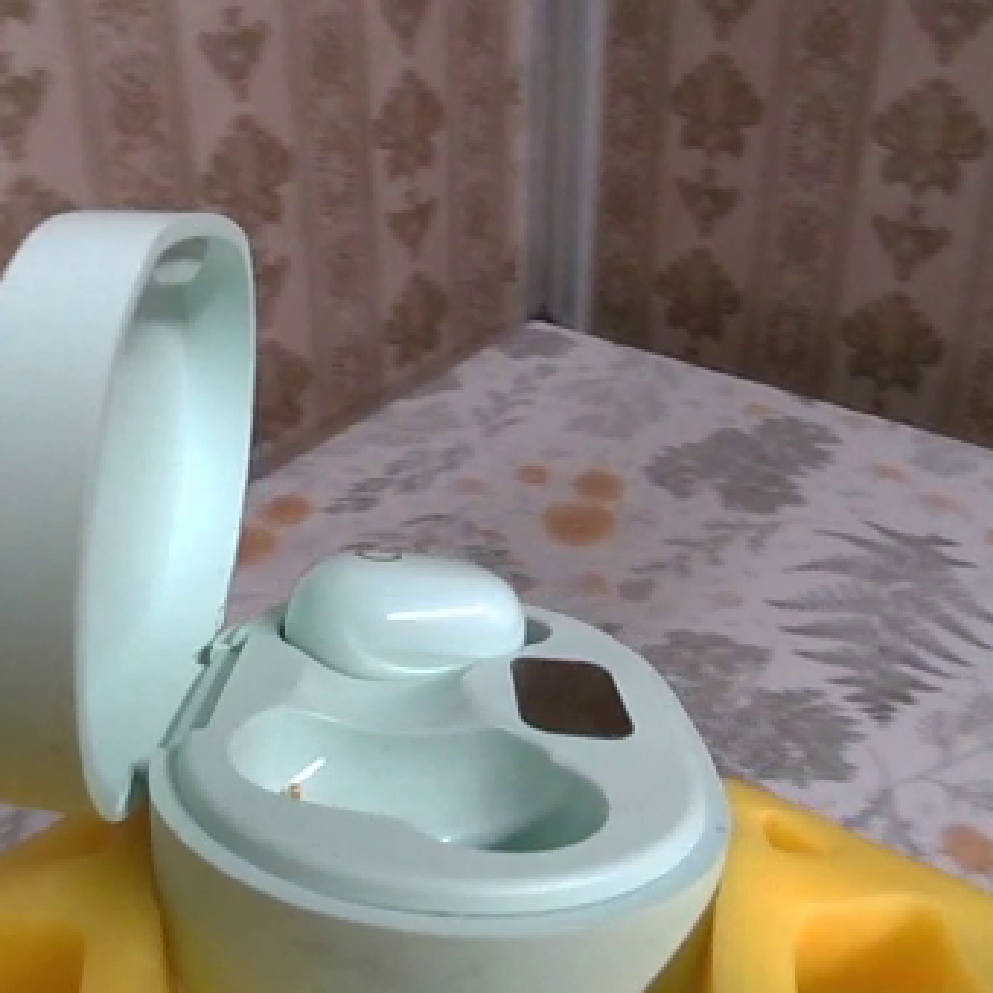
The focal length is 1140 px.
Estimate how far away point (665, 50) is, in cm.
77.3
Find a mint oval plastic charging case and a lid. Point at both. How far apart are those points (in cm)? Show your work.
Mint oval plastic charging case: at (438, 886), depth ≈ 6.1 cm
Lid: at (94, 481), depth ≈ 5.8 cm
Gap in the image plane ≈ 2.8 cm
Depth gap = 6.1 - 5.8 = 0.3 cm
Distance = sqrt(gap in the image plane^2 + depth gap^2) = sqrt(2.8^2 + 0.3^2) = 2.8 cm
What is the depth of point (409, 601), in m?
0.10
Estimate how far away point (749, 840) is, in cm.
7.6
